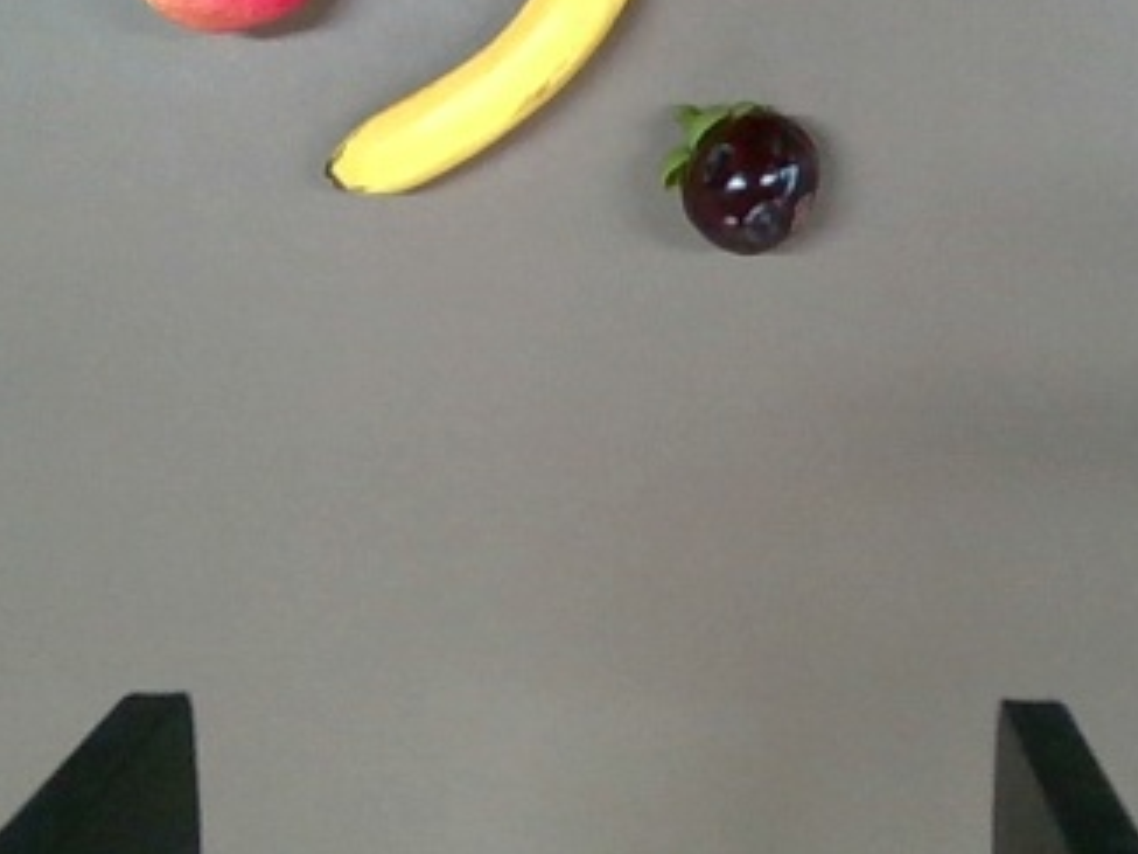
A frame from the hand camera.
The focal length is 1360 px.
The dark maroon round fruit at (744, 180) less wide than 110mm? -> Yes
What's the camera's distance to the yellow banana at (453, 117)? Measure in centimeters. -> About 57cm.
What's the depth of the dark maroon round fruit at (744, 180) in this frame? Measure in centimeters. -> 56cm or so.
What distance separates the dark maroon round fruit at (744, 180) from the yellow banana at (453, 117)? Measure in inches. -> About 5in, straight-line.
